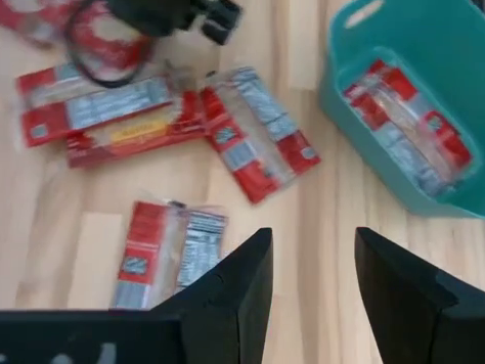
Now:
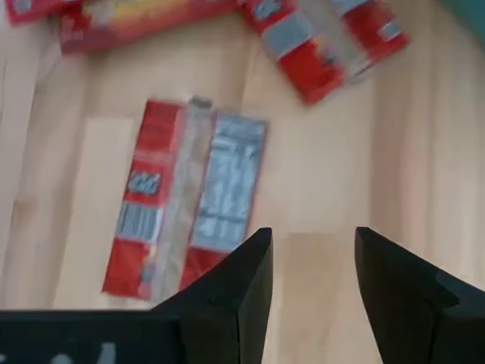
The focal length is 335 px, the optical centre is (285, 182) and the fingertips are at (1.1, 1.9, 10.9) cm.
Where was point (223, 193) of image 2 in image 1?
[194, 270]
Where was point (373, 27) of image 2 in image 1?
[298, 150]
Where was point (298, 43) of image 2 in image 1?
[247, 161]
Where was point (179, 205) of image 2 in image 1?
[162, 280]
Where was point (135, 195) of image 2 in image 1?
[128, 275]
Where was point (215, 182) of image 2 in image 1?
[188, 262]
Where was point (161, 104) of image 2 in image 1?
[147, 207]
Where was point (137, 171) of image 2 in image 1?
[130, 256]
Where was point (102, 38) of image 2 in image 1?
[101, 156]
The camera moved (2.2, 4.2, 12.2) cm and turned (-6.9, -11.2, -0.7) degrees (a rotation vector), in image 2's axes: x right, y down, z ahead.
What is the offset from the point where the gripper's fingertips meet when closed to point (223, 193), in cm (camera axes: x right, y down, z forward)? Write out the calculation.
Same point in image 1: (194, 270)
Lens distortion: small
With the camera's turn undone = (194, 270) rotated by (6.9, 11.2, 0.7) degrees = (262, 225)
Parallax in x = 262 - 223 = 39 px
Pixels from centre = 262 - 285 = -23 px
Depth = (focal length * move right - pixels from centre * move ahead) / parallax = (335 * 2.2 - (-23) * 12.2) / 39 = (737 - (-280.6)) / 39 = 1017.6 / 39 = 26.1 cm
Right of the camera = (x - centre x) * depth / focal length = (223 - 285) * 26.1 / 335 = -4.8 cm
Down from the camera = (y - centre y) * depth / focal length = (193 - 182) * 26.1 / 335 = 0.9 cm
From the fingertips = (right, down, depth) - fingertips = (-4.8, 0.9, 26.1) - (1.1, 1.9, 10.9) = (-5.9, -1.0, 15.2) cm
Between the fingers? no
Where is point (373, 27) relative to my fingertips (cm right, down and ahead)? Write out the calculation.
Same point in image 1: (298, 150)
Lens distortion: small
With the camera's turn undone = (298, 150) rotated by (6.9, 11.2, 0.7) degrees = (367, 108)
Parallax in y = 108 - 27 = 81 px
Pixels from centre = 108 - 182 = -74 px
Depth = (focal length * move down - pixels from centre * move ahead) / parallax = (335 * 4.2 - (-74) * 12.2) / 81 = (1407 - (-902.8)) / 81 = 2309.8 / 81 = 28.5 cm
Right of the camera: about 7.6 cm
Down from the camera: about -13.4 cm
From the fingertips = (right, down, depth) - fingertips = (7.6, -13.4, 28.5) - (1.1, 1.9, 10.9) = (6.5, -15.3, 17.6) cm
Between the fingers? no
